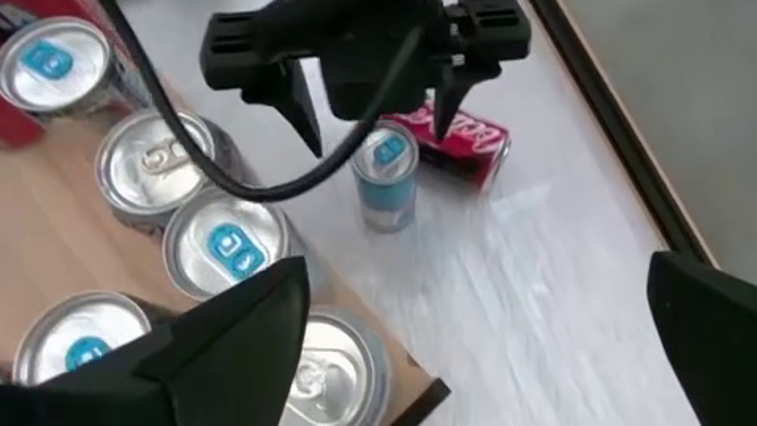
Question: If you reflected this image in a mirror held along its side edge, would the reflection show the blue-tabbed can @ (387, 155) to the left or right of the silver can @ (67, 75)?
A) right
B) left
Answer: B) left

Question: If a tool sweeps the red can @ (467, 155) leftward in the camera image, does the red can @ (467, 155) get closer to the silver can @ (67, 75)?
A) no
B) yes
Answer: B) yes

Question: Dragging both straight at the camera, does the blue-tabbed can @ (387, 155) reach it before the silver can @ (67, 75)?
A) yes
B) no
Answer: B) no

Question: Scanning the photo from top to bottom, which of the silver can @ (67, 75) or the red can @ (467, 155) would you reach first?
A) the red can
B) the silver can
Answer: B) the silver can

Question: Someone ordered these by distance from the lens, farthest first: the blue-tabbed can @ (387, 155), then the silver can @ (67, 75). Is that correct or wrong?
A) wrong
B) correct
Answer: B) correct

